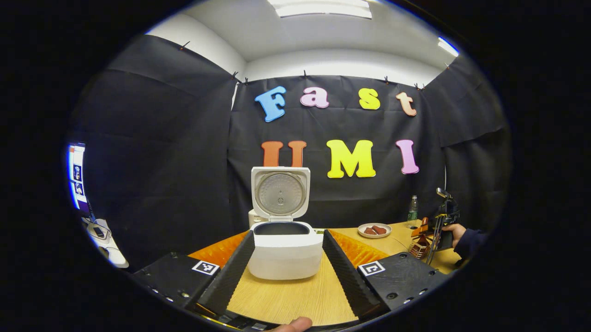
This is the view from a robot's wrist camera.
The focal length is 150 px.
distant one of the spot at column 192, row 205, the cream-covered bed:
Can't see any cream-covered bed
depth at the lid-up white rice cooker:
29.1 cm
